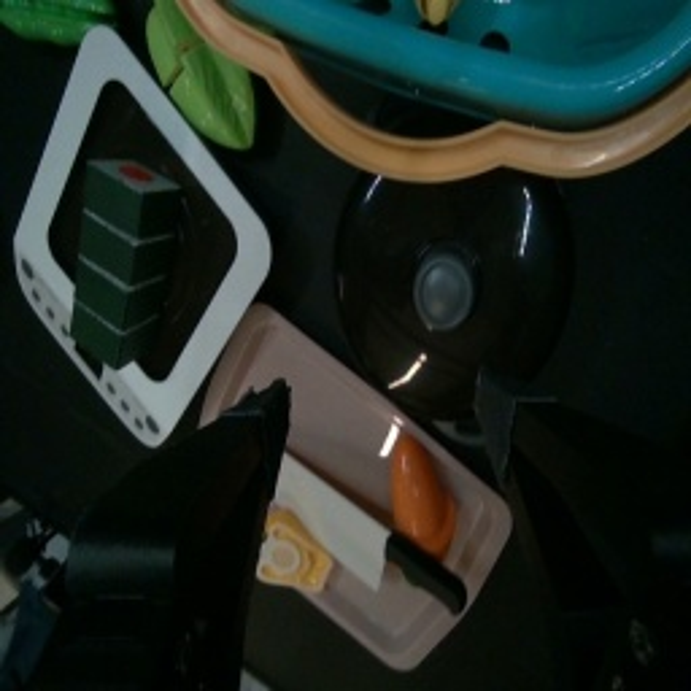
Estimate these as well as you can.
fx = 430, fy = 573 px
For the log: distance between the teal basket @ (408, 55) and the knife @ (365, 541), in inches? Best guess: 9.2 in.
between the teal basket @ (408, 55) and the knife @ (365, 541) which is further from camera It would be the knife.
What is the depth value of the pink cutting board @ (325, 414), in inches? The camera is 11.7 in from the pink cutting board @ (325, 414).
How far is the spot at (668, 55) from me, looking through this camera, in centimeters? It's 10.6 cm away.
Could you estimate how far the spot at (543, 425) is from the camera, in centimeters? Roughly 10.1 cm.
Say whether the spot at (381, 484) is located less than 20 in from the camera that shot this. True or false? true
